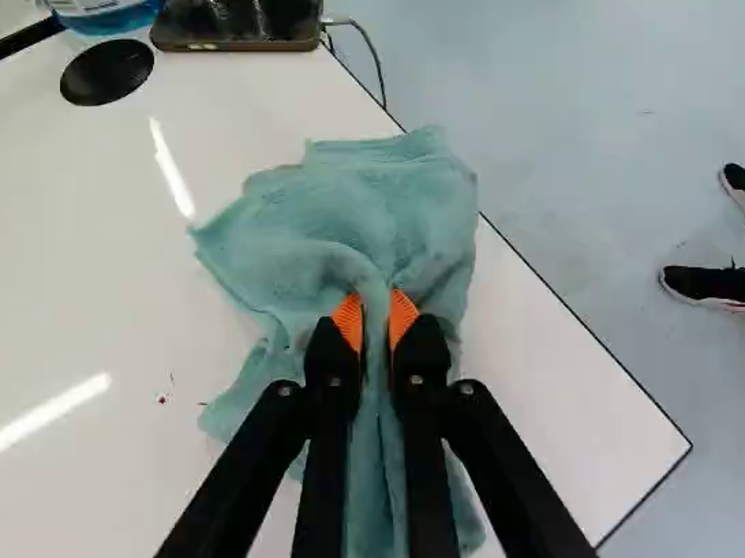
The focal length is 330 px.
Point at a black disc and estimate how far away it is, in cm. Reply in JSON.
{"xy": [107, 71], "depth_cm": 30.5}
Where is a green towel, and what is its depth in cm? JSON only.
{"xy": [395, 205], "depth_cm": 17.5}
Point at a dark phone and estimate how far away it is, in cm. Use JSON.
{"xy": [238, 21], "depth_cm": 31.7}
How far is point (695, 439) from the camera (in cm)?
85.5
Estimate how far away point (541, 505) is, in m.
0.09
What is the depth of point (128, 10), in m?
0.31
